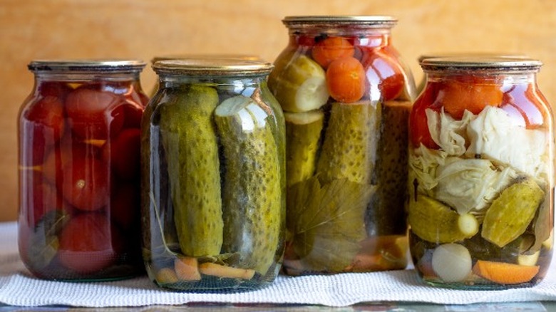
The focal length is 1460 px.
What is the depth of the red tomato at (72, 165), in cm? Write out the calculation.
Edge pixels: (68, 128), (68, 195)
Real size ≈ 4.9 cm
Apparent size = 195 − 128 = 67 px
Depth = focal length × real size / apparent size = 1460 × 4.9 / 67 = 106.8 cm
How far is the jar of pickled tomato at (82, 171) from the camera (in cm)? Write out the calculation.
Edge pixels: (82, 60), (82, 281)
Real size ≈ 16.3 cm
Apparent size = 281 − 60 = 221 px
Depth = focal length × real size / apparent size = 1460 × 16.3 / 221 = 107.7 cm
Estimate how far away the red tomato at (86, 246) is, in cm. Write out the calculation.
Edge pixels: (86, 213), (86, 273)
Real size ≈ 4.5 cm
Apparent size = 273 − 213 = 60 px
Depth = focal length × real size / apparent size = 1460 × 4.5 / 60 = 109.5 cm
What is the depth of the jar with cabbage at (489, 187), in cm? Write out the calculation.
Edge pixels: (481, 57), (481, 288)
Real size ≈ 16.5 cm
Apparent size = 288 − 57 = 231 px
Depth = focal length × real size / apparent size = 1460 × 16.5 / 231 = 104.3 cm
